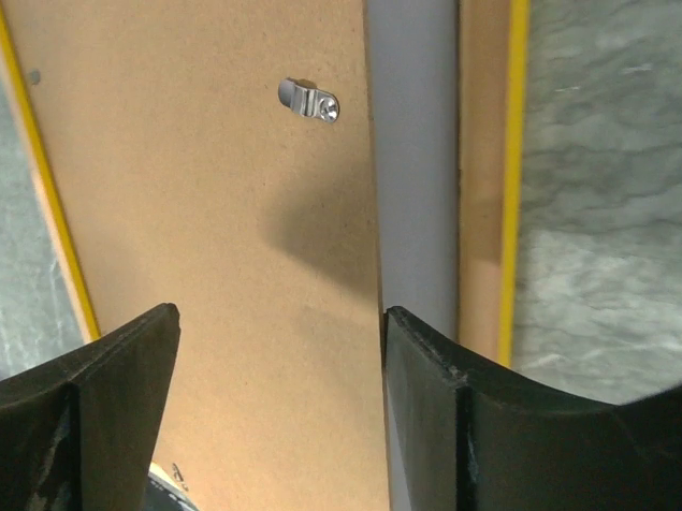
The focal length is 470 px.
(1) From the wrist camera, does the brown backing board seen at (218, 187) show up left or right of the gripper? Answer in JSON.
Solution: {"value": "left"}
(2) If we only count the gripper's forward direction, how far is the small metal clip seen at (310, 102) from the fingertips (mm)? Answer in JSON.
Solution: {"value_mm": 43}
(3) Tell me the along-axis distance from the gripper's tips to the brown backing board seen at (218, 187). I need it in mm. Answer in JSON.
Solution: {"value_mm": 64}
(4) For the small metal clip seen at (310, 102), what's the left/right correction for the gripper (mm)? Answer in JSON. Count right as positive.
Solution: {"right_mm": 9}
